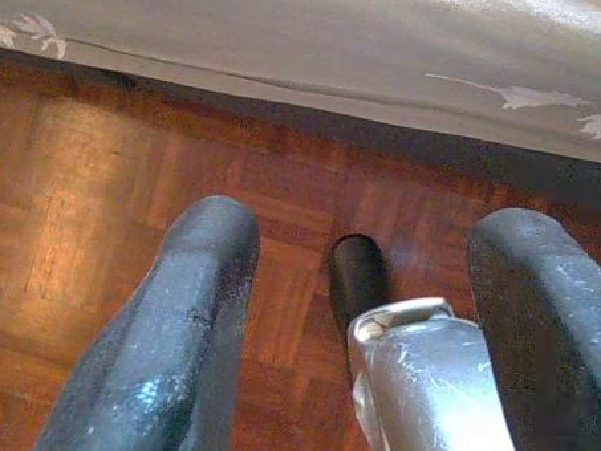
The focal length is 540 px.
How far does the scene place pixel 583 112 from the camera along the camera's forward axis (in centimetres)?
33.1

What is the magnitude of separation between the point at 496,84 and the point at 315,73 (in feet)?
0.390

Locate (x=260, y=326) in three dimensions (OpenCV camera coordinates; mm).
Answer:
(-53, 134, 715)

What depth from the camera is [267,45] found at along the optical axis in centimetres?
33.2

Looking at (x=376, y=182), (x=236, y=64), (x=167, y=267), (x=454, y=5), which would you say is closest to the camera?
(x=167, y=267)

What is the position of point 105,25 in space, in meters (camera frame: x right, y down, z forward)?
(-0.134, -0.138, 0.364)

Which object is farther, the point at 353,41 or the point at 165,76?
the point at 165,76

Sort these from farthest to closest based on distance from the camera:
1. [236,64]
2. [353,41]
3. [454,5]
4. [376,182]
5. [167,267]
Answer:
[376,182]
[236,64]
[353,41]
[454,5]
[167,267]

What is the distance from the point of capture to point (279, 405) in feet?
2.340

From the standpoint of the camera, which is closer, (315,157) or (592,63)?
(592,63)

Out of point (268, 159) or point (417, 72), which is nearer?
point (417, 72)

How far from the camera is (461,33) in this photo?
27.1 centimetres

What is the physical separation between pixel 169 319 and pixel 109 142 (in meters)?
0.714

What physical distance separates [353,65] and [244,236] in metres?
0.262

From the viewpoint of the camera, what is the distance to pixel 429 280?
687 millimetres

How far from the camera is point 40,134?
28.99 inches

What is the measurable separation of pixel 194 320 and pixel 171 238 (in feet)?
0.081

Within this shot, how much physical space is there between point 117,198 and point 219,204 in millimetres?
666

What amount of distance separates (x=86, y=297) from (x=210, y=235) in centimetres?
71.3

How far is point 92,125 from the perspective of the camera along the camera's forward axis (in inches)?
28.62

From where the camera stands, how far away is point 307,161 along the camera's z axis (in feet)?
2.300

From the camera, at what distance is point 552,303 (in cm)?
6.9

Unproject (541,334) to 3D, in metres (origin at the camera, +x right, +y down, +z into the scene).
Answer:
(0.033, 0.015, 0.073)
